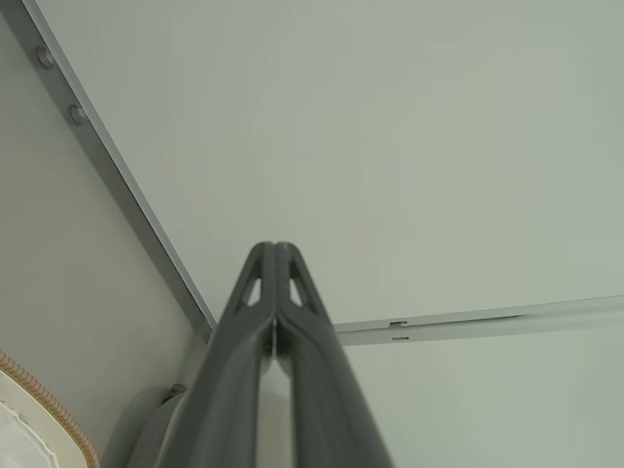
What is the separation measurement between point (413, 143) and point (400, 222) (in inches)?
5.59

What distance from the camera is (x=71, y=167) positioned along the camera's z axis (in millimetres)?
623

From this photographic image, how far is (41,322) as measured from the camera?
522 millimetres

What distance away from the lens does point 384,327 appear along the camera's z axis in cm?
84.6

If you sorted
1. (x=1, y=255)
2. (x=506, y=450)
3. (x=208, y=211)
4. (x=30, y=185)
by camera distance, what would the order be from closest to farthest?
(x=1, y=255), (x=30, y=185), (x=208, y=211), (x=506, y=450)

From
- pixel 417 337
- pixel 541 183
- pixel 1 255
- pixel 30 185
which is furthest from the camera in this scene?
pixel 417 337

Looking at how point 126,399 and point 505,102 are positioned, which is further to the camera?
point 126,399

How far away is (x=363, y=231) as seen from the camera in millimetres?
703

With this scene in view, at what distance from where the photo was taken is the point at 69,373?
21.78 inches

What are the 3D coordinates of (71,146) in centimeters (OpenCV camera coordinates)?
(-40.6, -15.0, 63.1)

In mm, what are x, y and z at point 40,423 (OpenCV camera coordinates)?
(-277, 195, 373)

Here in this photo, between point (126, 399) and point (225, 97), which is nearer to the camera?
point (225, 97)

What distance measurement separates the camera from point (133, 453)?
644 mm

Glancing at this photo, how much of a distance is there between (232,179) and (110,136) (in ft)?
0.698

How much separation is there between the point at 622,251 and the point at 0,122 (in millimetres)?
963

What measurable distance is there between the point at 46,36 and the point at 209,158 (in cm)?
29.4

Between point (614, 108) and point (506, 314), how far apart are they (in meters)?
0.405

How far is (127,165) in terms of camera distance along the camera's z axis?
2.136ft

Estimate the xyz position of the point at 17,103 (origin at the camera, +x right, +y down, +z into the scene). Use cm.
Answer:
(-43.5, -19.6, 53.7)

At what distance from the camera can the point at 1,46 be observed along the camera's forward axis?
0.521m

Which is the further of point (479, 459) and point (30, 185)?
point (479, 459)

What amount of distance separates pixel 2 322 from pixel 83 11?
43.6 cm

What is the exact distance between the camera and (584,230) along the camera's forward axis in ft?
2.179
